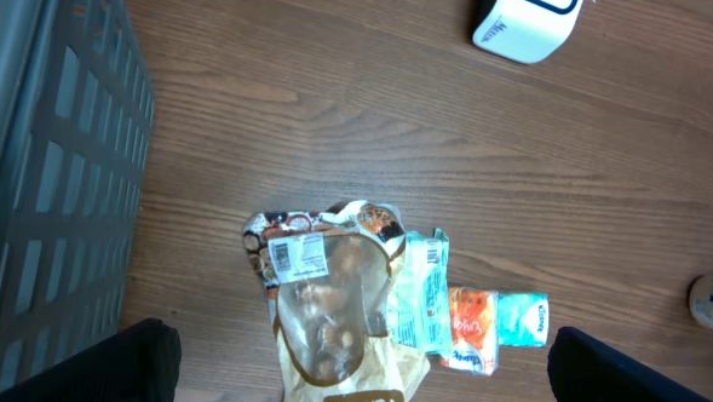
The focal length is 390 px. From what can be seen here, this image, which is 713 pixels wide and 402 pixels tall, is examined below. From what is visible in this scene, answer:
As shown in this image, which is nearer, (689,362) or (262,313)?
(262,313)

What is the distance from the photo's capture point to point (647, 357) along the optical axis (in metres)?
0.461

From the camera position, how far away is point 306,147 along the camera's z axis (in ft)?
1.259

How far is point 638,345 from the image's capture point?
46.0cm

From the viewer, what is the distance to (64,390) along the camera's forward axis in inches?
2.48

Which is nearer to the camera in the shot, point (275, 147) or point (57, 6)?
point (57, 6)

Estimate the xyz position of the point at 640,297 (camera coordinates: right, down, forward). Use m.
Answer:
(0.345, 0.117, 0.466)

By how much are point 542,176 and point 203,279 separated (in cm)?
37.5

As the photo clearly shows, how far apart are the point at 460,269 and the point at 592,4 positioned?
375 mm

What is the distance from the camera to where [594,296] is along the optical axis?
17.73 inches

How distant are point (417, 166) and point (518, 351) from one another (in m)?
0.230

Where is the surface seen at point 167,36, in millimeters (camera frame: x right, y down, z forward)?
(-173, -150, 361)

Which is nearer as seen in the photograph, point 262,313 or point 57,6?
point 57,6

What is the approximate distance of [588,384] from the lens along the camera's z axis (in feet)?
0.263

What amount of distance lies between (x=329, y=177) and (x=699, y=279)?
49.1 centimetres

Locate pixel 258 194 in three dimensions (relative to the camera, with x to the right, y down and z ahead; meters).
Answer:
(-0.092, -0.006, 0.369)

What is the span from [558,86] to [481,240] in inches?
8.30

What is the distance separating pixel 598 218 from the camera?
460mm

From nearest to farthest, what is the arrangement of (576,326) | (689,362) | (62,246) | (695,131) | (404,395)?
(62,246) < (404,395) < (576,326) < (689,362) < (695,131)

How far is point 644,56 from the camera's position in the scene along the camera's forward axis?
498 millimetres

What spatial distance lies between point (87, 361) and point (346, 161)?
33.1cm

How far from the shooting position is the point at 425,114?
417 millimetres

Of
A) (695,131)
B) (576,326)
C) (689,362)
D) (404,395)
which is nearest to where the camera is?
(404,395)
